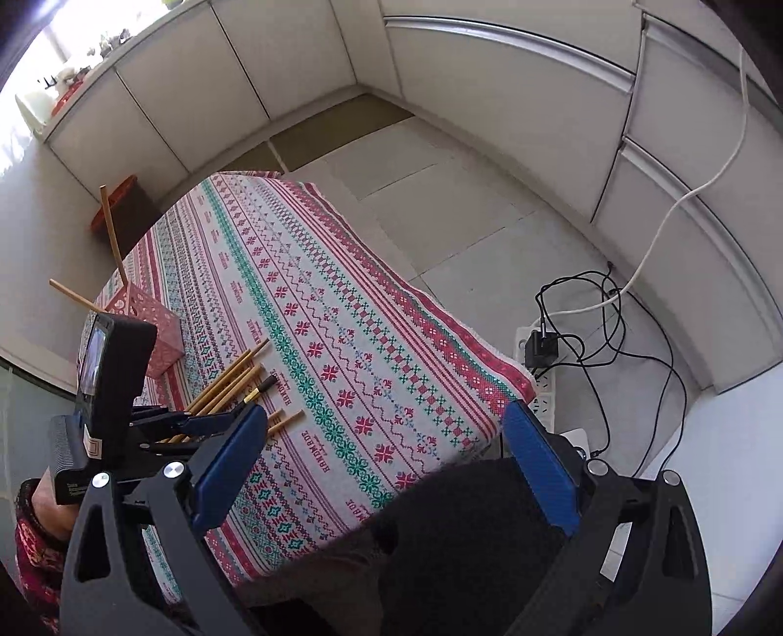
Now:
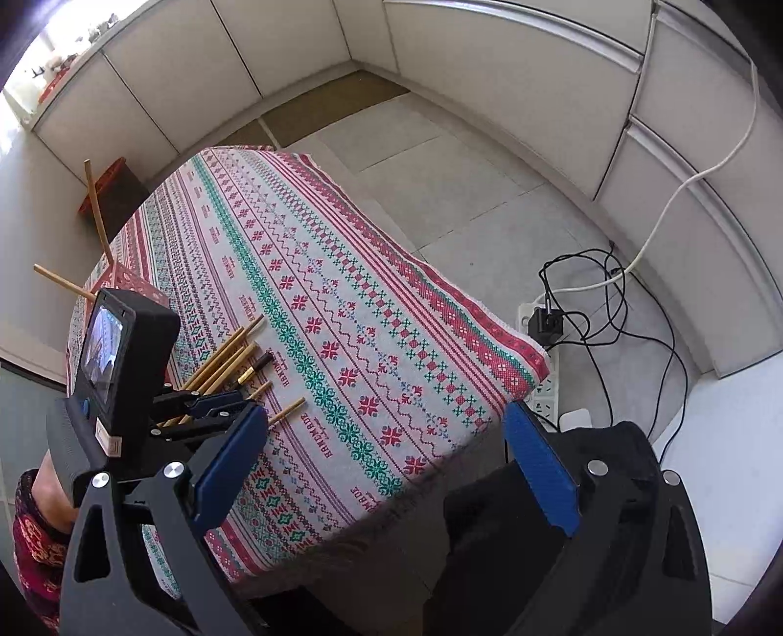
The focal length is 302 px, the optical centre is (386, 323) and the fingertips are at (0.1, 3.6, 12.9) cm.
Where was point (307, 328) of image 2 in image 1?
[309, 352]
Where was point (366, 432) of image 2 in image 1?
[361, 449]
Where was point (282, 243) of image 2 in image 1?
[287, 272]
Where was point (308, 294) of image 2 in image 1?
[310, 321]
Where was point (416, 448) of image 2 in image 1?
[407, 465]
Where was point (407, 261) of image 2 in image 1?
[403, 290]
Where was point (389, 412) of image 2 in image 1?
[383, 431]
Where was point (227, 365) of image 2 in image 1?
[233, 385]
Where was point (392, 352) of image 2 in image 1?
[386, 377]
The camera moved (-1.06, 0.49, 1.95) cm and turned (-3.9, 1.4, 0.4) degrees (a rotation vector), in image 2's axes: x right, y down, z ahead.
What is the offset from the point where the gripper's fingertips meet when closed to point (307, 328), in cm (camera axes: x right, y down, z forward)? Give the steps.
Same point in image 1: (309, 352)
Lens distortion: small
Without the rotation = (309, 352) rotated by (3.9, -1.4, -0.4) degrees = (302, 332)
Disparity in x = 302 - 307 = -5 px, too small to triangulate
Estimated depth ≈ 25.9 cm
Right of the camera = (x - centre x) × depth / focal length = (307 - 386) × 25.9 / 302 = -6.8 cm
Down from the camera = (y - centre y) × depth / focal length = (328 - 323) × 25.9 / 302 = 0.4 cm
Offset = (right, down, depth) - fingertips = (-6.8, 0.4, 25.9) - (0.1, 3.6, 12.9) = (-6.9, -3.2, 13.0) cm
Is that point where the fingertips would close? no
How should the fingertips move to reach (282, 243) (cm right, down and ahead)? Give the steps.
Same point in image 1: (287, 272)
Lens distortion: small
Without the rotation = (287, 272) rotated by (3.9, -1.4, -0.4) degrees = (277, 251)
Disparity in y = 251 - 243 = 8 px, too small to triangulate
Estimated depth ≈ 30.3 cm
Right of the camera ≈ -11.2 cm
Down from the camera ≈ -8.5 cm
Offset = (right, down, depth) - fingertips = (-11.2, -8.5, 30.3) - (0.1, 3.6, 12.9) = (-11.3, -12.1, 17.4) cm
Is that point where the fingertips would close? no
